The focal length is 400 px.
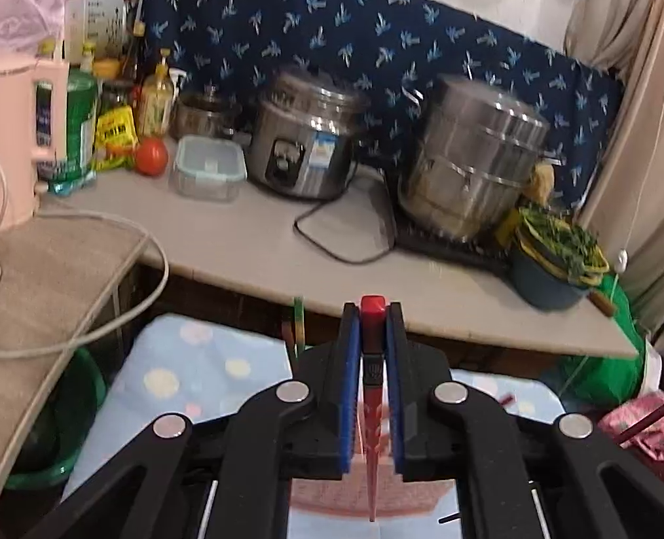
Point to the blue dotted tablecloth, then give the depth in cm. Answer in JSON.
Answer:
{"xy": [215, 367], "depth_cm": 52.0}

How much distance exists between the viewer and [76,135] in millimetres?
579

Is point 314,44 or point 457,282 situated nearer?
point 457,282

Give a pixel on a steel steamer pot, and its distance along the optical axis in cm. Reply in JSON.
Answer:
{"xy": [471, 164], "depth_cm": 72.3}

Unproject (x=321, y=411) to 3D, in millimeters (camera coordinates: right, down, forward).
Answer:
(-3, 30, 80)

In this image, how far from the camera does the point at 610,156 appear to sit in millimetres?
933

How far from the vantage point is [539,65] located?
91.2 cm

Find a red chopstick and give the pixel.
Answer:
(372, 439)

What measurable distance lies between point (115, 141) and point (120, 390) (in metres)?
0.571

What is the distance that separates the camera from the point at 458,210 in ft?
2.551

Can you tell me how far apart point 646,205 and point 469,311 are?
2.622 ft

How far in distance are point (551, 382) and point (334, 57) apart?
1.076m

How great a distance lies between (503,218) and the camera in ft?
2.696

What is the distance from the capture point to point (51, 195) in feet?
1.910

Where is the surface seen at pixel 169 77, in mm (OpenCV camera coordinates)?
(-408, -448, 842)

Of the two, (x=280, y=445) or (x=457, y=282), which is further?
(x=457, y=282)

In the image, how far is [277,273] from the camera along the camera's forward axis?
66.1 cm

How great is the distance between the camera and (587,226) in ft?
3.452

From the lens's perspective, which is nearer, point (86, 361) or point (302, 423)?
point (302, 423)

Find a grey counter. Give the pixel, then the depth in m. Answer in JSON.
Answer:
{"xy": [268, 229], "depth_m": 0.757}

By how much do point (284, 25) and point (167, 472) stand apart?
1071mm

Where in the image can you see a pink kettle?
(12, 138)

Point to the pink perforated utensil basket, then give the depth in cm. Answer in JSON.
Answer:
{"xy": [333, 498], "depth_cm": 36.3}
